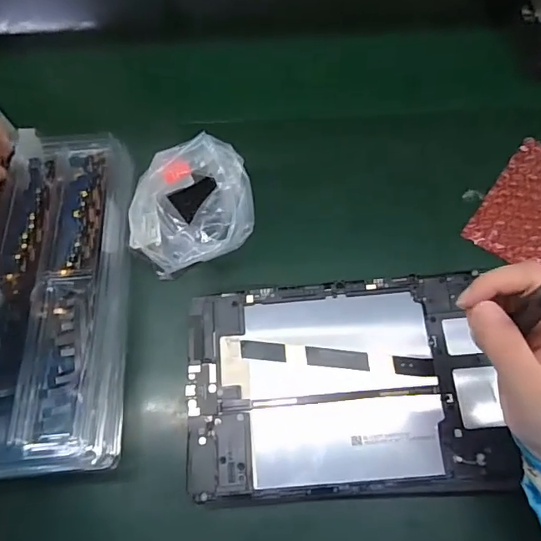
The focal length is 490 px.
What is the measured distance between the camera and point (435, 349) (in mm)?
365

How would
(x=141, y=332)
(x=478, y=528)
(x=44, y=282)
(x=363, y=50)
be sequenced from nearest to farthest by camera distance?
1. (x=478, y=528)
2. (x=44, y=282)
3. (x=141, y=332)
4. (x=363, y=50)

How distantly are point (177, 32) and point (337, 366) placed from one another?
97.8 cm

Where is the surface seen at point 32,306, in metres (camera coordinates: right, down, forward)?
(-0.176, 0.027, 0.365)

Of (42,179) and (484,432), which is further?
(42,179)

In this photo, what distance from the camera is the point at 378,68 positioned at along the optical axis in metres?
0.511

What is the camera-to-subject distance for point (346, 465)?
0.340 m

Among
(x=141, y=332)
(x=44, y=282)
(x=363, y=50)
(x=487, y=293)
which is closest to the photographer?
(x=487, y=293)

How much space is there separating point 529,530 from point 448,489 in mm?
53

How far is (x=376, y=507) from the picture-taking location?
0.350 meters

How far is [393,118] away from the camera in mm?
501

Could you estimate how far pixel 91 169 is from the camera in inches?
17.03

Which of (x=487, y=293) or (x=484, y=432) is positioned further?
(x=484, y=432)

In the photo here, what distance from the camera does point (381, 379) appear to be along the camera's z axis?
1.176ft

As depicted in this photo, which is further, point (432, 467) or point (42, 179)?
point (42, 179)

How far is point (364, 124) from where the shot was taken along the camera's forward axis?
510 millimetres

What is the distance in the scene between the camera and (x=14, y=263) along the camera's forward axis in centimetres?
39.2

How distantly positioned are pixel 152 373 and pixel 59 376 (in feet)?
0.259

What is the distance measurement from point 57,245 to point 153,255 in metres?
0.080

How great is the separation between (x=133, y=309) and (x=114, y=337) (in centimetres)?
4.0

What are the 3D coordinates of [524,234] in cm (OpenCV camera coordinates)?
(21.7, -3.1, 42.0)

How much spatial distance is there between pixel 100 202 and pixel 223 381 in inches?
7.26

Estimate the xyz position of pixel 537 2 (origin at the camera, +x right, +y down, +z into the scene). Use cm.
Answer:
(27.1, -27.2, 50.1)
